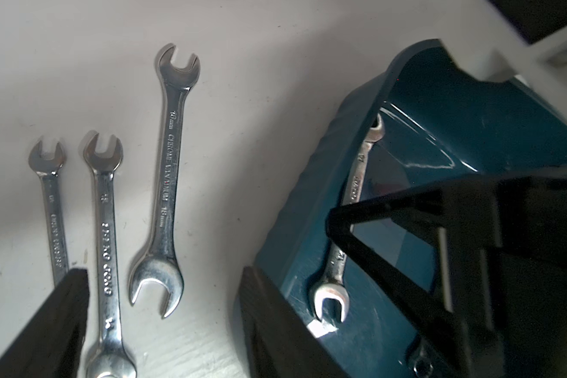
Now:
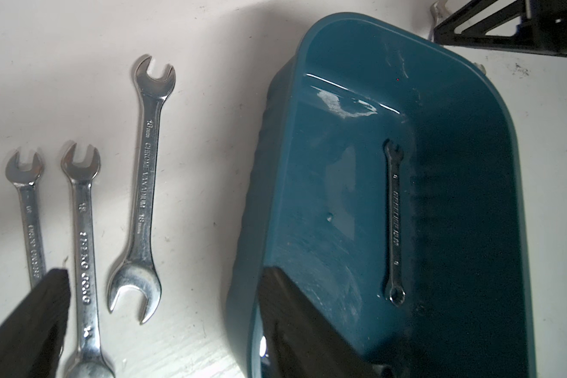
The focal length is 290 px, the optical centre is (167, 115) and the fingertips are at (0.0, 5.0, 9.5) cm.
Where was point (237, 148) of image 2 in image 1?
[262, 142]
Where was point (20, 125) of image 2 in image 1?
[43, 114]
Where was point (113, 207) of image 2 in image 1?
[135, 199]
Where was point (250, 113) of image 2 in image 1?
[278, 107]
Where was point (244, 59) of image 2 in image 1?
[272, 51]
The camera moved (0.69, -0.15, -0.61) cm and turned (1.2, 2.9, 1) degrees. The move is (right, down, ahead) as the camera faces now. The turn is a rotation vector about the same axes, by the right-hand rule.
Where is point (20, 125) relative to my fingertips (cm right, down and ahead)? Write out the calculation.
Match in image 1: (43, 114)
Lens distortion: small
Without the rotation = (43, 114) rotated by (-1.2, -2.9, -1) degrees = (25, 122)
Shift in x = 25 - 20 = 5 px, too small to triangulate
Estimated depth ≈ 20.7 cm
Right of the camera = (x - centre x) * depth / focal length = (20 - 167) * 20.7 / 290 = -10.5 cm
Down from the camera = (y - centre y) * depth / focal length = (125 - 115) * 20.7 / 290 = 0.7 cm
Offset = (right, down, depth) - fingertips = (-10.5, 0.7, 20.7) - (0.0, 5.0, 9.5) = (-10.5, -4.3, 11.2) cm
Is that point where the fingertips would close? no
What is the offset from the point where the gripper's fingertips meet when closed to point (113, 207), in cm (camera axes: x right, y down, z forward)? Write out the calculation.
Match in image 1: (135, 199)
Lens distortion: small
Without the rotation = (135, 199) rotated by (-1.2, -2.9, -1) degrees = (121, 207)
Shift in x = 121 - 113 = 8 px, too small to triangulate
Estimated depth ≈ 20.4 cm
Right of the camera ≈ -3.8 cm
Down from the camera ≈ 6.1 cm
Offset = (right, down, depth) - fingertips = (-3.8, 6.1, 20.4) - (0.0, 5.0, 9.5) = (-3.8, 1.1, 10.9) cm
Is that point where the fingertips would close? no
